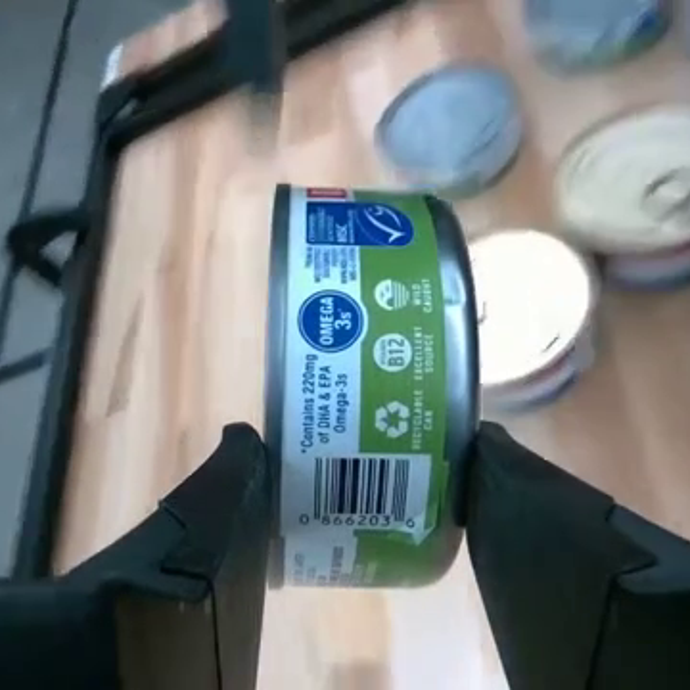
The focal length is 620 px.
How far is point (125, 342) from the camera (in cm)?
47.6
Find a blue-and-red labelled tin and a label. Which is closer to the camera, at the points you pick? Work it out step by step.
Blue-and-red labelled tin: pixel (658, 175), depth: about 28.8 cm
Label: pixel (365, 466), depth: about 10.0 cm
Depths: 10.0 < 28.8
Closer to the camera: label
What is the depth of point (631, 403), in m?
0.287
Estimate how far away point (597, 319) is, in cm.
31.3
